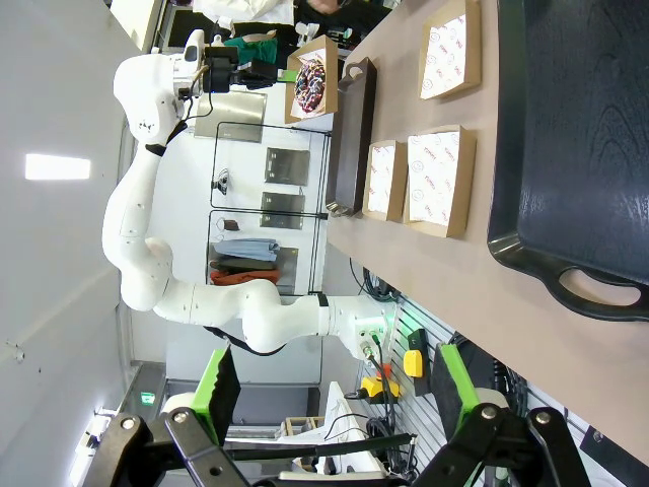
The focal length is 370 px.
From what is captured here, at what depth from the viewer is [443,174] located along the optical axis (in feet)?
1.582

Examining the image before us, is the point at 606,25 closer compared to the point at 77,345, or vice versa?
the point at 606,25

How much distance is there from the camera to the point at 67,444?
2.284m

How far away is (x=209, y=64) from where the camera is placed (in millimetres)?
587

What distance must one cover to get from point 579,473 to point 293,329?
89.9cm

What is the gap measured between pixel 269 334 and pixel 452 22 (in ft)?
2.556

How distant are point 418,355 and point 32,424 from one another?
8.973 feet

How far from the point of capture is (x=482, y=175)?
1.363 ft

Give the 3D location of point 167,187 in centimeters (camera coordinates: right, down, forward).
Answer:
(-187.8, -75.2, 395.3)

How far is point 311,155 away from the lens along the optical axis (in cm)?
425.1

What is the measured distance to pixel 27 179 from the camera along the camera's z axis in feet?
6.027

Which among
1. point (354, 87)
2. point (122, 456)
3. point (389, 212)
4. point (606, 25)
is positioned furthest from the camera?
point (354, 87)

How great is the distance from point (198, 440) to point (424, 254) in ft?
1.642

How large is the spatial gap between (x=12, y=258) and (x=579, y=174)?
105.50 inches

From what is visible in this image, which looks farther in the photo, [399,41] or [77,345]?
[77,345]

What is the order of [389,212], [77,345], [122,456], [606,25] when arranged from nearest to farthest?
[122,456] < [606,25] < [389,212] < [77,345]

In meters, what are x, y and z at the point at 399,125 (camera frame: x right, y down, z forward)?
(0.130, -0.238, 0.656)

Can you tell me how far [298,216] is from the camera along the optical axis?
4.310 meters

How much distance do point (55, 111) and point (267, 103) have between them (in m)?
2.494

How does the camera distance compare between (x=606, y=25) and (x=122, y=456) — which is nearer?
(x=122, y=456)

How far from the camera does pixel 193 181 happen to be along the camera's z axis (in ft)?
13.134

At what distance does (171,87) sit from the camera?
58.3 cm

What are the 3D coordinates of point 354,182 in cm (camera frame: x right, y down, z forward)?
(5.6, -15.9, 82.6)
